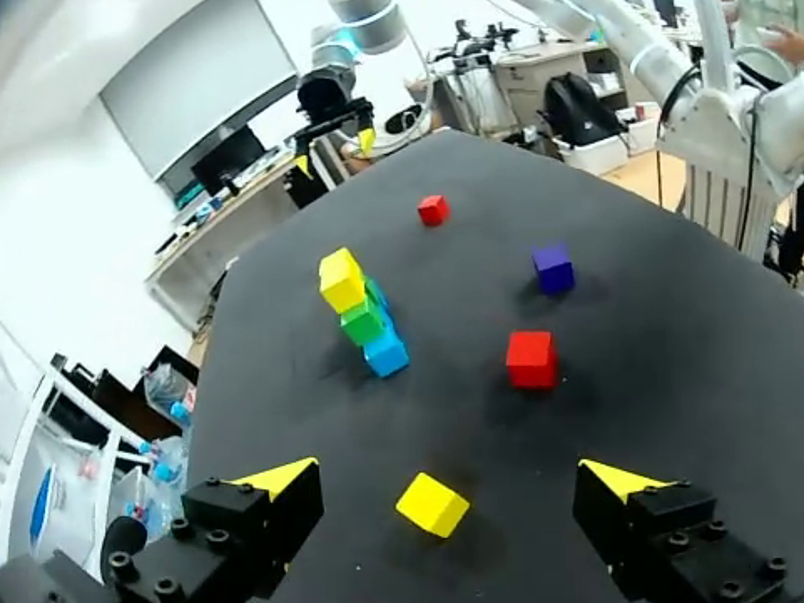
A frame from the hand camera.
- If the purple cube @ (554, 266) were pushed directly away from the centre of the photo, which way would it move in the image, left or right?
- Right
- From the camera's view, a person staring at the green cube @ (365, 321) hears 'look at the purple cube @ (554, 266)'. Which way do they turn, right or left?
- Right
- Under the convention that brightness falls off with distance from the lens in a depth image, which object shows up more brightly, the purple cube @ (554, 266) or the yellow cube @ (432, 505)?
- The yellow cube
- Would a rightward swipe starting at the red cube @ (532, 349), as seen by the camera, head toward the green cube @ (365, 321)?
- No
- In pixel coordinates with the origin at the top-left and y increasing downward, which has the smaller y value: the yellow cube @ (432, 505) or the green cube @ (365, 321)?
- The green cube
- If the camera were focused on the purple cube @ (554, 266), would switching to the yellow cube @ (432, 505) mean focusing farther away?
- No
